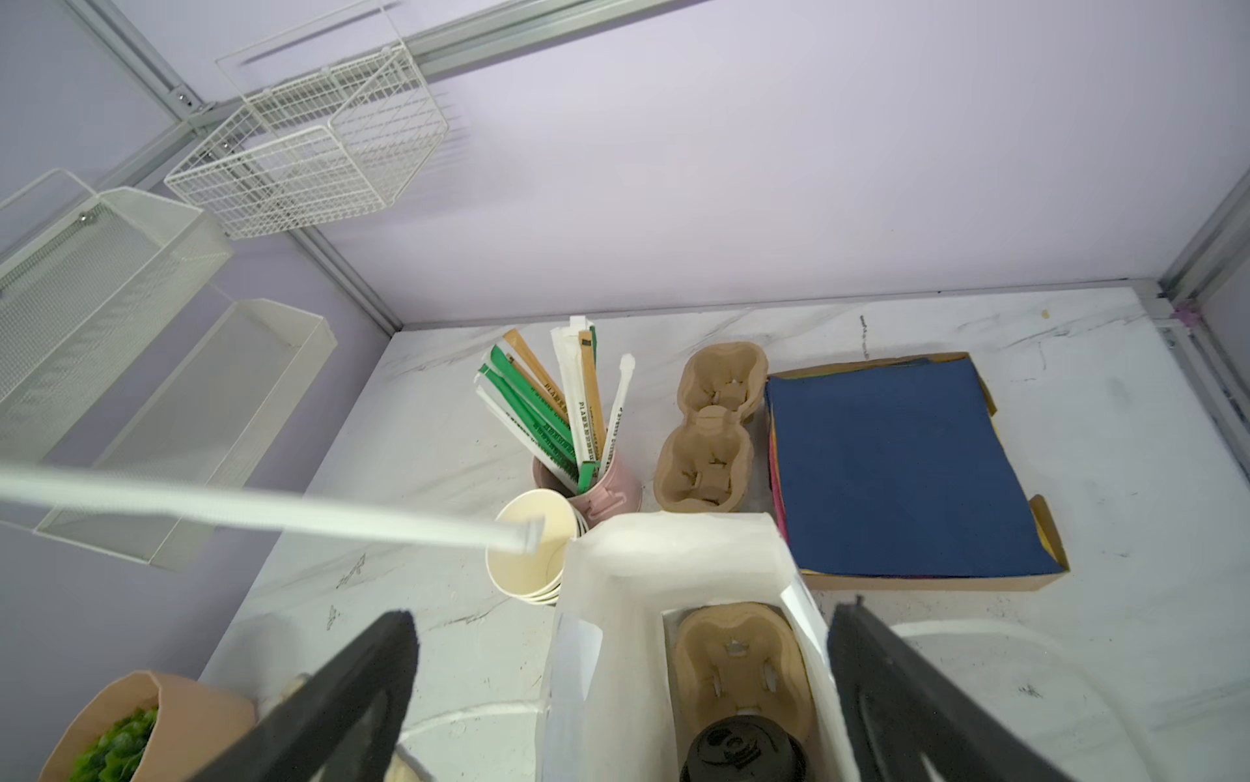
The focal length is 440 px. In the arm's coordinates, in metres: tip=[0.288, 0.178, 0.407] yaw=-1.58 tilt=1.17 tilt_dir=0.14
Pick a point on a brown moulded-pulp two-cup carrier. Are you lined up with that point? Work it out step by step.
Brown moulded-pulp two-cup carrier: pixel (705, 454)
Where the gripper would land, going straight down: (748, 727)
Offset right in the image ≈ -0.012 m
Offset up in the image ≈ 0.241 m
Image right, in the arm's axes = (cos(yaw), sin(yaw)) = (cos(-1.58), sin(-1.58)) = (-0.009, -1.000)
Image up, in the arm's axes = (-sin(yaw), cos(yaw)) = (1.000, -0.009)
Move = offset right × image right + offset up × image up = -0.012 × (-0.009, -1.000) + 0.241 × (1.000, -0.009) = (0.241, 0.010) m
New position = tip + move = (0.288, 0.178) + (0.241, 0.010) = (0.529, 0.188) m
Length of the move = √(0.241² + 0.010²) = 0.241 m
Lined up (within 0.02 m)? 0.241 ≥ 0.02, so no
